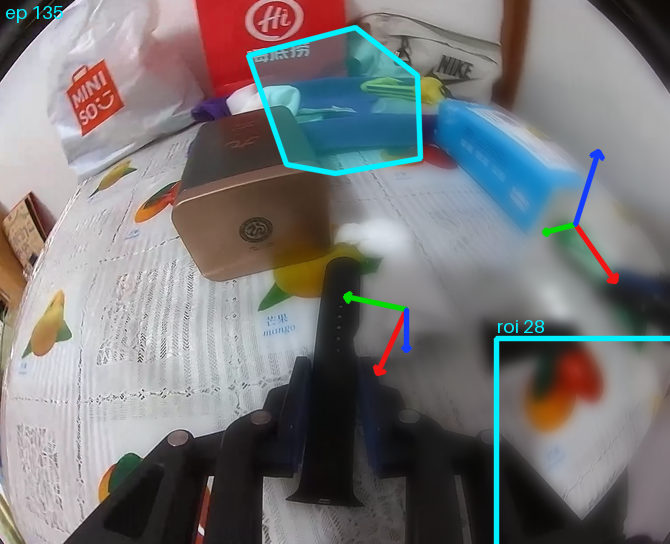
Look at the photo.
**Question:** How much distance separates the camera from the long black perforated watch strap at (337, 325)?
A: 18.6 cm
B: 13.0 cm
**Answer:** B

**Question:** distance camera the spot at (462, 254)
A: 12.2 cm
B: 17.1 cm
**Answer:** B

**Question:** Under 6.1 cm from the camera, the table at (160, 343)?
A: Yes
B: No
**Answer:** B

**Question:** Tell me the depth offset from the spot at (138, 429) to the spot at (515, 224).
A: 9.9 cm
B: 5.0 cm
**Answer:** A

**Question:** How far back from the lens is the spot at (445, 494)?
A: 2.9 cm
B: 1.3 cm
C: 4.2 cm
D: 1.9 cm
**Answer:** C

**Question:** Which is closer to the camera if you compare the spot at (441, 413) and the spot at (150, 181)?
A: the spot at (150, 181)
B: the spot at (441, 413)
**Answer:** B

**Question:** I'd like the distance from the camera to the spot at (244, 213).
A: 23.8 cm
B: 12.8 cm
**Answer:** B

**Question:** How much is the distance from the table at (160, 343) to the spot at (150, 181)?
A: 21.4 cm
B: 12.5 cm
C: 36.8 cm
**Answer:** A

